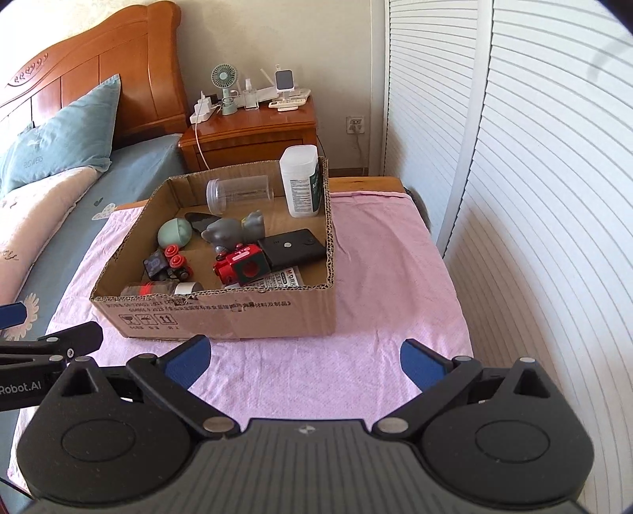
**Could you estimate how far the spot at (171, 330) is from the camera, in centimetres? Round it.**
Estimated at 28 centimetres.

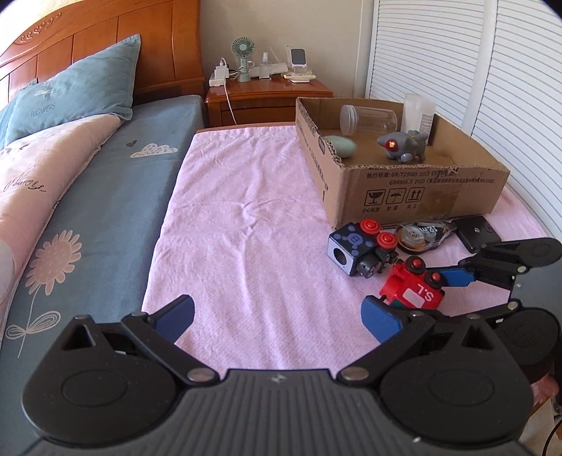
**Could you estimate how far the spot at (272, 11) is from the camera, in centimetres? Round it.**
Estimated at 90 centimetres.

